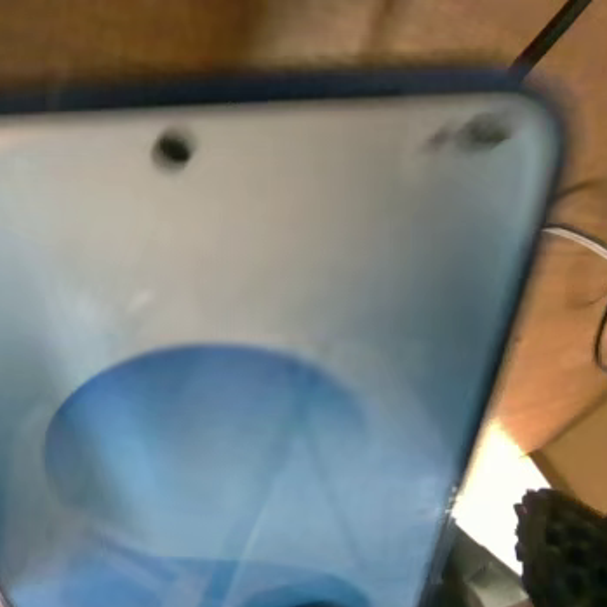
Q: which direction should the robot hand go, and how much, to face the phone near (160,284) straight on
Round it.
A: You'd go 1 centimeter left and 5 centimeters up.
